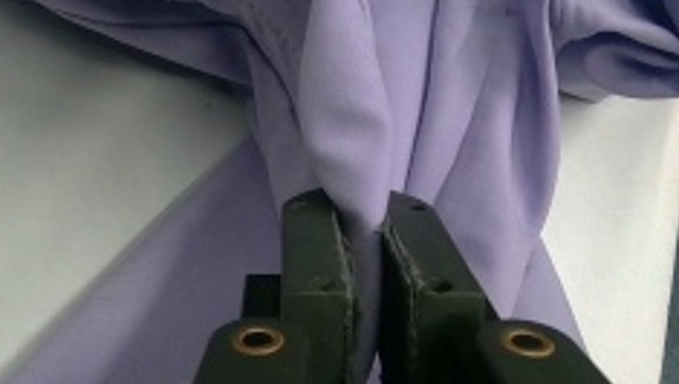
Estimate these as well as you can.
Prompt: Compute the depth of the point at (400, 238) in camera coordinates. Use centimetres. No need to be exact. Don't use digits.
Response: nine centimetres

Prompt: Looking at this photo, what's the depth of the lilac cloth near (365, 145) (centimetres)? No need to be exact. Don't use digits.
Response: ten centimetres

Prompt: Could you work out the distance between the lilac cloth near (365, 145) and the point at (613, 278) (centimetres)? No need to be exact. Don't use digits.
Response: ten centimetres

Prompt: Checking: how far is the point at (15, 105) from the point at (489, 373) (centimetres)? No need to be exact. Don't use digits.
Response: eleven centimetres

